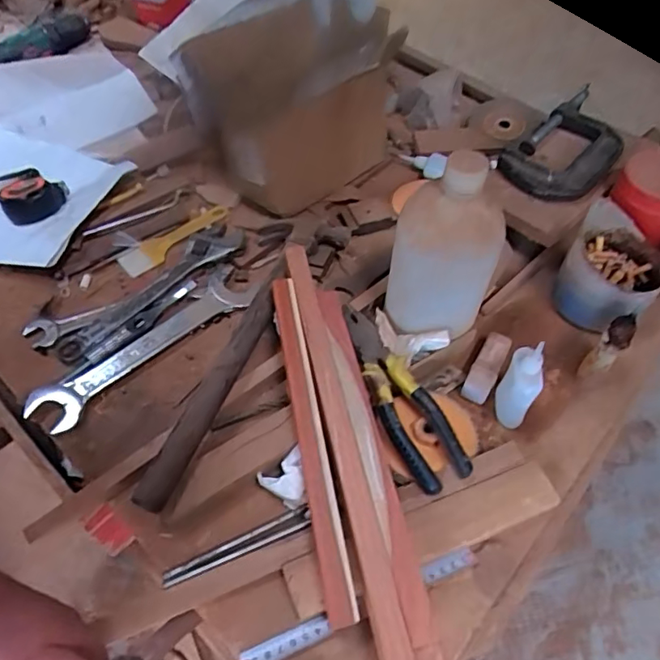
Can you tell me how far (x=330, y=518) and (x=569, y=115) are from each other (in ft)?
1.976

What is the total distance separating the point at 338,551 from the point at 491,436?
0.615 ft

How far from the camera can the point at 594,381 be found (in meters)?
0.524

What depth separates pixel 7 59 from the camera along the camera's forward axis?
0.783 m

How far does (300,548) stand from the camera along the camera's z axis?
1.396 ft

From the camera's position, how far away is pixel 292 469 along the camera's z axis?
453mm

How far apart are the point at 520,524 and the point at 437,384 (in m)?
0.148

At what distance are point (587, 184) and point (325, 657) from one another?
57.9 centimetres

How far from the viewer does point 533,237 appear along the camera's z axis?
1.976ft

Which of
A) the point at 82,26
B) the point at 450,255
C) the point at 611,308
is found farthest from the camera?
the point at 82,26

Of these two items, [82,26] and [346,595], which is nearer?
[346,595]

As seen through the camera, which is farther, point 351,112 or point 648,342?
point 351,112

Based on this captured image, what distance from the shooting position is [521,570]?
43.6cm

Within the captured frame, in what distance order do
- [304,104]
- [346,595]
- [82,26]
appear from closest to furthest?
[346,595]
[304,104]
[82,26]

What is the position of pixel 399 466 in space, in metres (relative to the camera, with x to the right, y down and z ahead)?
(0.061, 0.119, 0.465)

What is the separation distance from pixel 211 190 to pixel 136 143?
135 millimetres

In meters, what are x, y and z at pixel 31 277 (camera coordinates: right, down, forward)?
(-0.332, -0.059, 0.594)

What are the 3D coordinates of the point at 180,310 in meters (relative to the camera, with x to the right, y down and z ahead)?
(-0.161, -0.021, 0.572)

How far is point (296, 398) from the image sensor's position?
18.13 inches

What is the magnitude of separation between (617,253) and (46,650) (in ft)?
1.987

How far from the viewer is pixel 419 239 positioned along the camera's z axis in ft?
1.482

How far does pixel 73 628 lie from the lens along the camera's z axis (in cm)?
34.0

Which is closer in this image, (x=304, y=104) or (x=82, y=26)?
(x=304, y=104)
